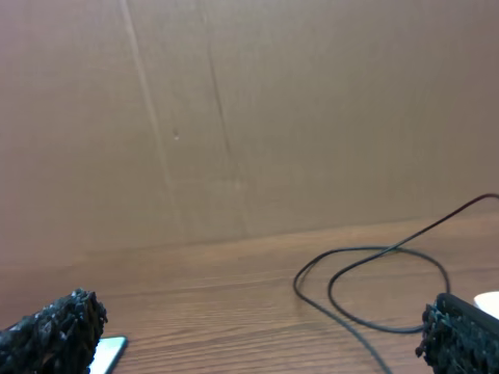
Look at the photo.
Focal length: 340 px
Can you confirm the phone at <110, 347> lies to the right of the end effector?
No.
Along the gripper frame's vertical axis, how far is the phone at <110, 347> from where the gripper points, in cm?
It's 30.1 cm down in the gripper's frame.
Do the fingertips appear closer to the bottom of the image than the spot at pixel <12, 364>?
No.
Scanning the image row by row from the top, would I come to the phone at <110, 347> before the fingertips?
No.
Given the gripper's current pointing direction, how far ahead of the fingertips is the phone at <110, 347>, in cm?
Estimated 23.5 cm.
